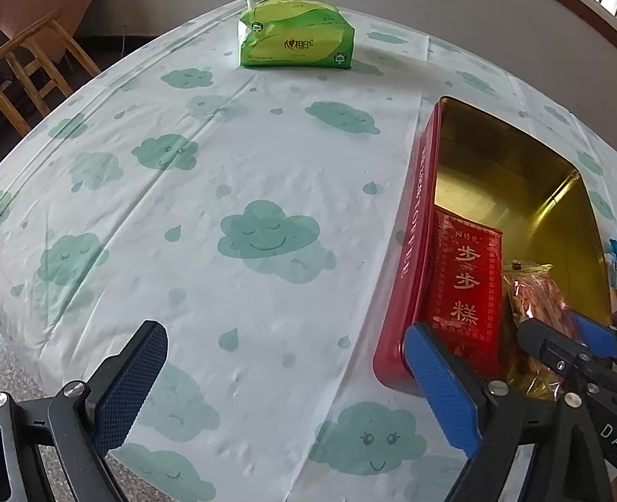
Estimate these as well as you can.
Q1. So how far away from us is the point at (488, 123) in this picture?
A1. 23.4cm

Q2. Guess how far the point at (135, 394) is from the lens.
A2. 7.8cm

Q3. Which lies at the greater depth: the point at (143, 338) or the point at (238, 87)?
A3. the point at (238, 87)

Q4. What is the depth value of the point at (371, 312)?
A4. 18.5cm

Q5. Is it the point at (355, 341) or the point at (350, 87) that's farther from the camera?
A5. the point at (350, 87)

